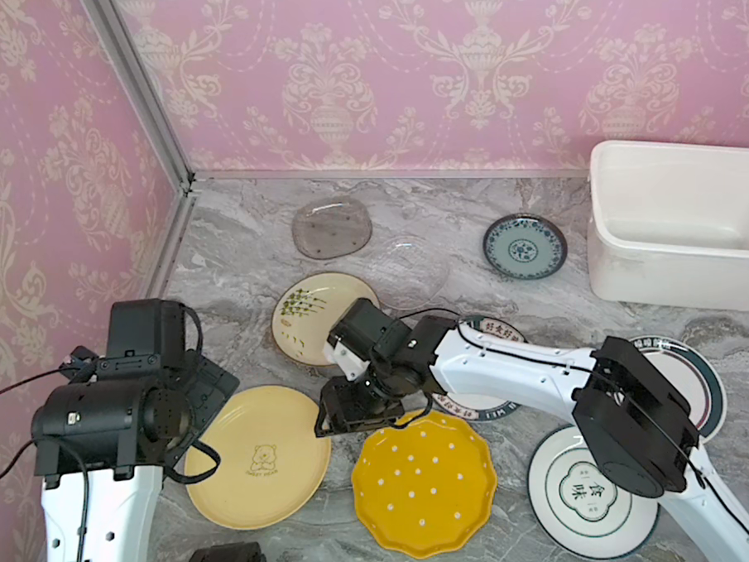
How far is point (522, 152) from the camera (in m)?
1.242
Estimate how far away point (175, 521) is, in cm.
83.1
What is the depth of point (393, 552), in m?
0.802
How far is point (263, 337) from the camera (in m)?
1.004
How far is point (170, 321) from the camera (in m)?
0.537
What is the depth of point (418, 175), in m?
1.248
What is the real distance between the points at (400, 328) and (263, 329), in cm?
36.6
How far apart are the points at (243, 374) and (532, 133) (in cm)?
68.1
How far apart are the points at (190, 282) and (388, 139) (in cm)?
45.1
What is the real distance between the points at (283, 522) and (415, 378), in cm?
31.1
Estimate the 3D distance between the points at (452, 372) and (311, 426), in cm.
34.8
